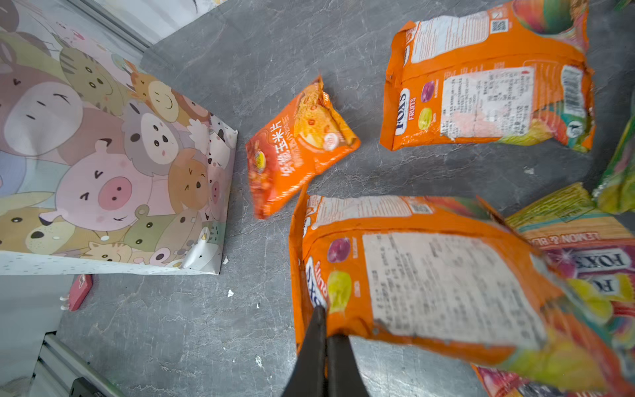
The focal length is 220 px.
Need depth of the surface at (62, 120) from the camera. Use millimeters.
160 millimetres
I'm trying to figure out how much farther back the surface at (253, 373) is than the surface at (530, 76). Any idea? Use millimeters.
87 millimetres
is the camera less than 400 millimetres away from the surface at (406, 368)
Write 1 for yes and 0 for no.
1
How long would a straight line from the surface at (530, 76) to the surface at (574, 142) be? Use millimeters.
55 millimetres
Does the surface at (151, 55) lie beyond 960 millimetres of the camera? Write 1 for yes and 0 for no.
0
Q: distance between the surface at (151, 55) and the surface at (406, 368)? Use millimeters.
844 millimetres
